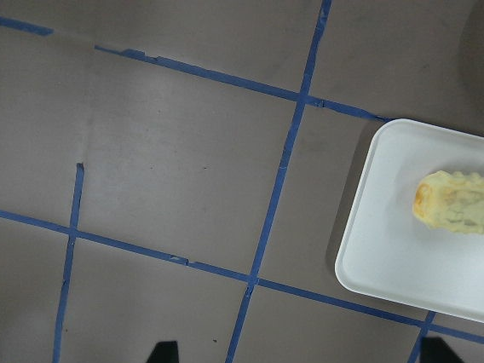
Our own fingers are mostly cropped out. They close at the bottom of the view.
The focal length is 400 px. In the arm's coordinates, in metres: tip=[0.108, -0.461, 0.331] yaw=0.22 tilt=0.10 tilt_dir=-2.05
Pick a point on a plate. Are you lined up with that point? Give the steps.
Plate: pixel (476, 277)
Where the gripper would land: (295, 200)
Gap right in the picture ~ 0.224 m
Gap up in the picture ~ -0.100 m
Picture right, in the arm's axes = (cos(yaw), sin(yaw)) = (cos(0.22), sin(0.22)) = (0.976, 0.218)
Picture up, in the arm's axes = (-sin(yaw), cos(yaw)) = (-0.218, 0.976)
Move = gap right * picture right + gap up * picture up = 0.224 * (0.976, 0.218) + (-0.100) * (-0.218, 0.976) = (0.240, -0.049) m
Goal = tip + move = (0.108, -0.461) + (0.240, -0.049) = (0.348, -0.510) m
Length of the move = sqrt(0.240**2 + (-0.049)**2) = 0.245 m
Lined up (within 0.02 m)? 0.245 >= 0.02, so no
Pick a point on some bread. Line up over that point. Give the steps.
Bread: pixel (458, 202)
Where the gripper would land: (295, 200)
Gap right in the picture ~ 0.176 m
Gap up in the picture ~ 0.005 m
Picture right, in the arm's axes = (cos(yaw), sin(yaw)) = (cos(0.22), sin(0.22)) = (0.976, 0.218)
Picture up, in the arm's axes = (-sin(yaw), cos(yaw)) = (-0.218, 0.976)
Move = gap right * picture right + gap up * picture up = 0.176 * (0.976, 0.218) + 0.005 * (-0.218, 0.976) = (0.171, 0.043) m
Goal = tip + move = (0.108, -0.461) + (0.171, 0.043) = (0.279, -0.418) m
Length of the move = sqrt(0.171**2 + 0.043**2) = 0.176 m
Lined up already (within 0.02 m)? 0.176 >= 0.02, so no
